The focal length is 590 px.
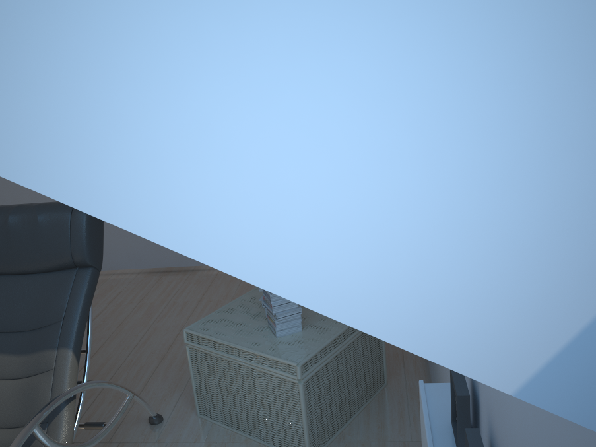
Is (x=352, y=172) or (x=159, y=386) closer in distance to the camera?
(x=352, y=172)

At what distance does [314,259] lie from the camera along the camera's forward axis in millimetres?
403

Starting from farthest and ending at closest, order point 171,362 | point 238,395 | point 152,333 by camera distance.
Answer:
point 152,333 > point 171,362 > point 238,395

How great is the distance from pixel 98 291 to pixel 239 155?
15.9 feet

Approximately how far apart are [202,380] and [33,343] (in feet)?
2.84

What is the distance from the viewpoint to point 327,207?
390 mm

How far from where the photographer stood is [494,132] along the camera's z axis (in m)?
0.36

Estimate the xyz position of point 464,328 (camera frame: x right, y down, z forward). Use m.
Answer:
(0.11, 0.07, 0.40)

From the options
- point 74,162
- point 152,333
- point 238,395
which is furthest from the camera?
point 152,333

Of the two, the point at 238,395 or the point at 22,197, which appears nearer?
the point at 238,395

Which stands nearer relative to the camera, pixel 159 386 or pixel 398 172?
pixel 398 172

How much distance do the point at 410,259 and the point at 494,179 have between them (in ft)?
0.25

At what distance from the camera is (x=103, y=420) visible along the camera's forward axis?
3139mm

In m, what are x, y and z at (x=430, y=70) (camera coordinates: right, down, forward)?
(0.08, -0.09, 0.36)

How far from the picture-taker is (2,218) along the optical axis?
2.58 metres

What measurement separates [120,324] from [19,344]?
1.79 m

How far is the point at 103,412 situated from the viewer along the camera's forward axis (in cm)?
321

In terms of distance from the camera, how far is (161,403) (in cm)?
325

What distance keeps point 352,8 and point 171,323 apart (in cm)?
404

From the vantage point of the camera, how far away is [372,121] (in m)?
0.37

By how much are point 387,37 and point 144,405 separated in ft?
9.46

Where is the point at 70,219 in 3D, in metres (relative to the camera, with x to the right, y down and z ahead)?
(-0.98, -0.02, 2.53)

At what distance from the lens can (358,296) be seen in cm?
41
